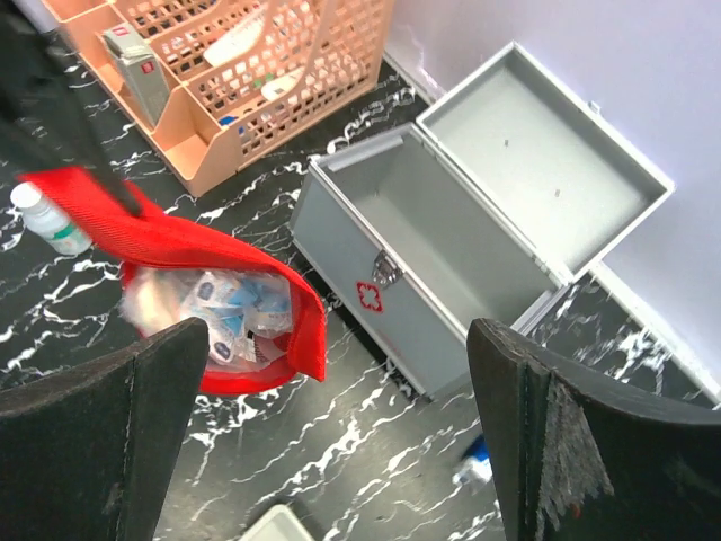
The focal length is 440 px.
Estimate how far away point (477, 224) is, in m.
0.51
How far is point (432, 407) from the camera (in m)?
0.51
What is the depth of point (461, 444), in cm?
50.2
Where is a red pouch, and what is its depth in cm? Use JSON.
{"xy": [156, 239], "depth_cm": 20.6}
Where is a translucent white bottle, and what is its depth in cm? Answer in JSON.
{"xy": [46, 220], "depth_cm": 45.9}
